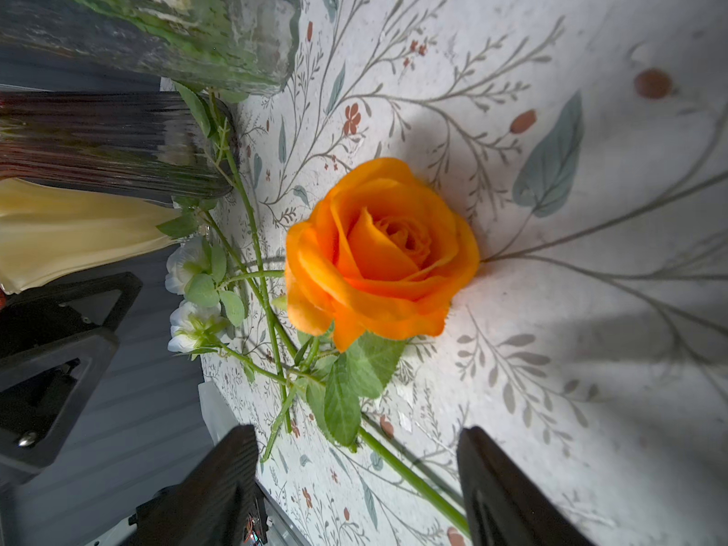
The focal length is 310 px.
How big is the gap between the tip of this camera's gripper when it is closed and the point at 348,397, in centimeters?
7.6

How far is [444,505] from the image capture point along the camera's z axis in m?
0.15

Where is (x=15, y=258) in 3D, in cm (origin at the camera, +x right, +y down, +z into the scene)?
(-39.4, -1.5, 33.9)

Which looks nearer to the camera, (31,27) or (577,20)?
(577,20)

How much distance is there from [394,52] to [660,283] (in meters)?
0.13

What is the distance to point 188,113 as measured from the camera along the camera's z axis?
30.5cm

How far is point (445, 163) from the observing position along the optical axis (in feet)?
0.41

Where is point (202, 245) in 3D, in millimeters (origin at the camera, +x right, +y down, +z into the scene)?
(-234, -37, 440)

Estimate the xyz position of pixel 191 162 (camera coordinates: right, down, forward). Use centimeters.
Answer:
(-18.4, -11.0, 32.1)

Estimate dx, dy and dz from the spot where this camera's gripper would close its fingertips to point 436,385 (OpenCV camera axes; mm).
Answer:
(35, 1, 52)

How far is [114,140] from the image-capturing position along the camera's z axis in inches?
10.96

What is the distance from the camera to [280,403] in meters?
0.33

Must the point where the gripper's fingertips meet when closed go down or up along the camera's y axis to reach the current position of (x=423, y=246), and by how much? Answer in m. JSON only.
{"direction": "up", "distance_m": 0.058}

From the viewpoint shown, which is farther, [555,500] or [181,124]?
[181,124]

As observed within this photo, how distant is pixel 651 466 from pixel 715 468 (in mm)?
13

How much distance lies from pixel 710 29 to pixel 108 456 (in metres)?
0.94

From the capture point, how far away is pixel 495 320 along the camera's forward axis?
11.9cm

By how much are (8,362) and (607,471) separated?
0.26 meters

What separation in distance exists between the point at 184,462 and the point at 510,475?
876mm

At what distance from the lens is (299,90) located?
8.19 inches

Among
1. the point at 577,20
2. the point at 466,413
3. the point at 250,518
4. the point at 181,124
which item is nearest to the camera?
the point at 577,20

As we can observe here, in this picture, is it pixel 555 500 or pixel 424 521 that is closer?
pixel 555 500

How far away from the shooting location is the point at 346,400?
0.17 m

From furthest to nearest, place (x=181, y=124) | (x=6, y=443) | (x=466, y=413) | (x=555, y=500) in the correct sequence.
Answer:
(x=181, y=124) → (x=6, y=443) → (x=466, y=413) → (x=555, y=500)

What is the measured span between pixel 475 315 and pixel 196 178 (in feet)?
1.07

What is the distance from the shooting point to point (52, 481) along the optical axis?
595 mm

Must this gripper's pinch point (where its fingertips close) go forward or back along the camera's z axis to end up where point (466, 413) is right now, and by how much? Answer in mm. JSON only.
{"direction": "forward", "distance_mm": 41}
